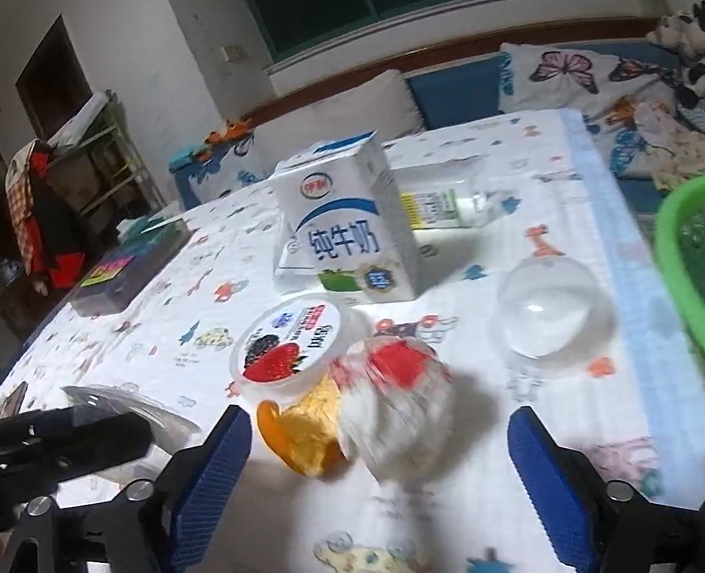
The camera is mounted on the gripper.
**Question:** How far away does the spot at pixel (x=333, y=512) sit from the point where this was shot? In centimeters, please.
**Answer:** 15.3 centimeters

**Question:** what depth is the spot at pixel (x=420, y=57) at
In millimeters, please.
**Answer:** 1400 millimeters

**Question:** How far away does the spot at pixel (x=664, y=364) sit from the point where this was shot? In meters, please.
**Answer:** 0.135 meters

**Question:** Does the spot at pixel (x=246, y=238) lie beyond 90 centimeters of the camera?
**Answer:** nope

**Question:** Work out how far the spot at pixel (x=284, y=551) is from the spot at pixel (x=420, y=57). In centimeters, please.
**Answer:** 168.1 centimeters

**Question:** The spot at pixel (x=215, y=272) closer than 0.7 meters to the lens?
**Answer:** yep

